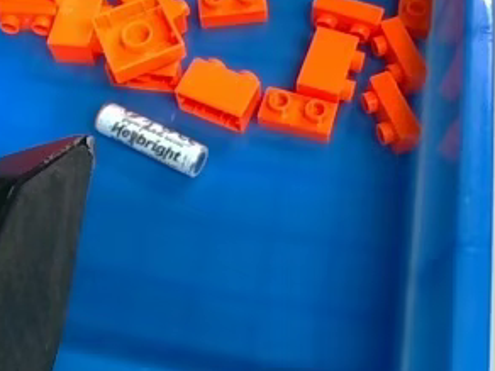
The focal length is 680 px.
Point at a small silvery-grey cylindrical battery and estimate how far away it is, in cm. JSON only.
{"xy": [170, 148], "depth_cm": 25.3}
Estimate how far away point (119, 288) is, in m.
0.241
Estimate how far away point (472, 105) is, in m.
0.209
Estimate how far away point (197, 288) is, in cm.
24.1
